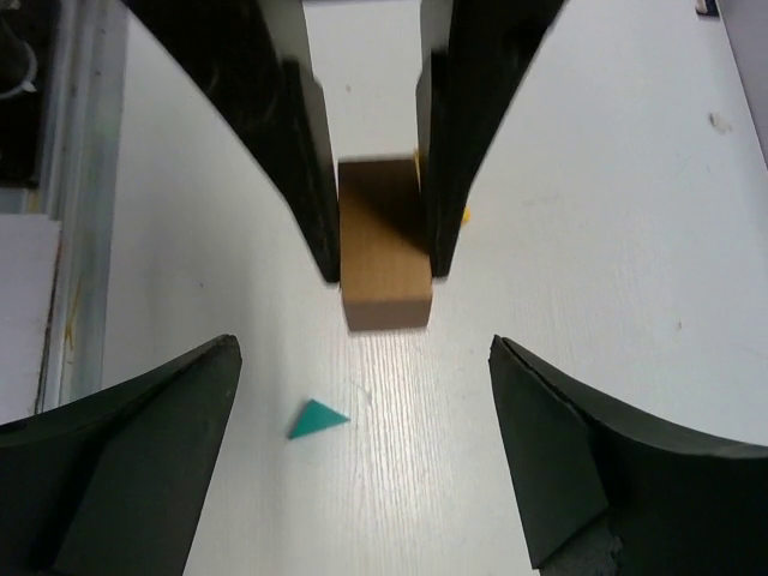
Query: Which statement about distance from the camera is false: the plain tan wooden block at (385, 257) is nearer or the teal triangle is nearer?
A. the plain tan wooden block is nearer
B. the teal triangle is nearer
Result: B
Query: First claim: the teal triangle is not nearer the camera than the plain tan wooden block at (385, 257). Second claim: the plain tan wooden block at (385, 257) is not nearer the camera than the teal triangle. Which is mistaken, the second claim or the first claim?
A. the first claim
B. the second claim
Result: B
